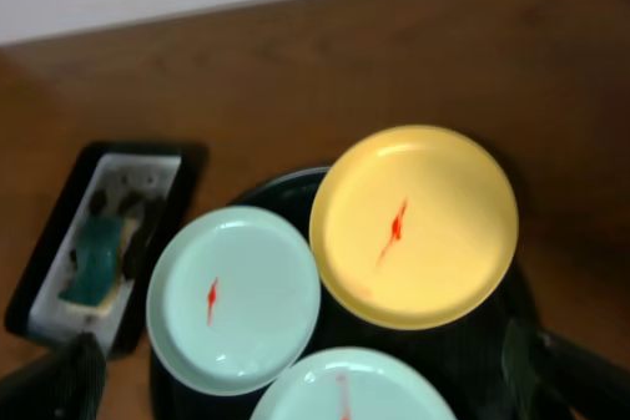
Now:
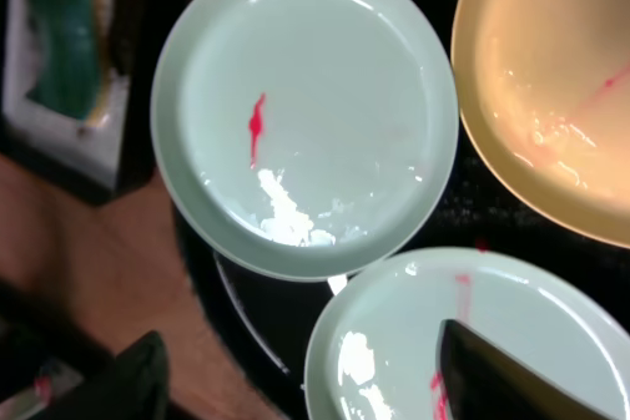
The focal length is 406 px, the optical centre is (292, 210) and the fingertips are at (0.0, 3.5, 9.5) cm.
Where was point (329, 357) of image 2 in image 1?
out of view
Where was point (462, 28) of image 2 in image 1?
[314, 229]
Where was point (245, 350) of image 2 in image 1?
out of view
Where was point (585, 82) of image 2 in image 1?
[374, 254]
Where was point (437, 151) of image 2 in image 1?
[313, 298]
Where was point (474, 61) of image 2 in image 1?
[324, 248]
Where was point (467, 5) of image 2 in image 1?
[313, 221]
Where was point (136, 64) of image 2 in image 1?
[140, 270]
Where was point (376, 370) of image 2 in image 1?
out of view
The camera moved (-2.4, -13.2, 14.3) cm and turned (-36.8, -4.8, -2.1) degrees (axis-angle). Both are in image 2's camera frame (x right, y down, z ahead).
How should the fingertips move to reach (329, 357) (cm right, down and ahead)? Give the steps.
In image 1: out of view, so can't triangulate
Estimated depth ≈ 26.9 cm
Right of the camera = (x - centre x) × depth / focal length = (329 - 292) × 26.9 / 406 = 2.5 cm
Down from the camera = (y - centre y) × depth / focal length = (357 - 210) × 26.9 / 406 = 9.7 cm
From the fingertips = (right, down, depth) - fingertips = (2.5, 9.7, 26.9) - (0.0, 3.5, 9.5) = (2.5, 6.2, 17.4) cm
Would closing now pinch that exact spot? no
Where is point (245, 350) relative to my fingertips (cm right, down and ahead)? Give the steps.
In image 1: out of view, so can't triangulate
Estimated depth ≈ 30.4 cm
Right of the camera = (x - centre x) × depth / focal length = (245 - 292) × 30.4 / 406 = -3.5 cm
Down from the camera = (y - centre y) × depth / focal length = (350 - 210) × 30.4 / 406 = 10.5 cm
From the fingertips = (right, down, depth) - fingertips = (-3.5, 10.5, 30.4) - (0.0, 3.5, 9.5) = (-3.5, 7.0, 20.9) cm
Would closing now pinch that exact spot? no
